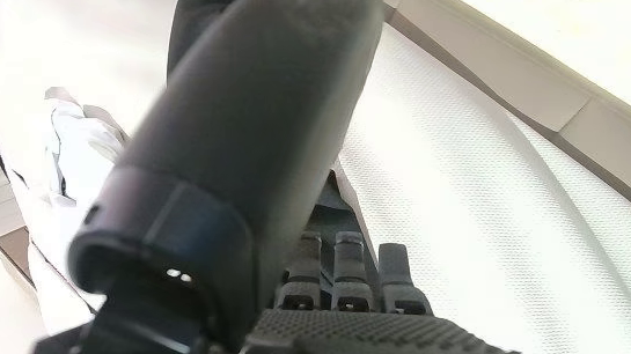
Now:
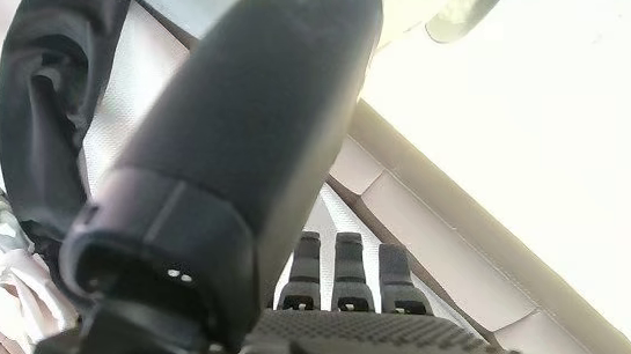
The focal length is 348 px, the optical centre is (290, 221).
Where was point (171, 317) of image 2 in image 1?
on the gripper
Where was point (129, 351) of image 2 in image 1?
on the gripper
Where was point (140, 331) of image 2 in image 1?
on the gripper
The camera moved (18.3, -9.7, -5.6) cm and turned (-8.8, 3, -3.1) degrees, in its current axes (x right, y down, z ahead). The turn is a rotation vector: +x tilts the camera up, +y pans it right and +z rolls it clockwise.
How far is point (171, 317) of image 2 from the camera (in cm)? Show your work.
Match in image 1: it moves with the camera, so can't triangulate
Depth ≈ 5.3 cm
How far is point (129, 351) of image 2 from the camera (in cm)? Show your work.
Match in image 1: it moves with the camera, so can't triangulate
Depth ≈ 5.2 cm
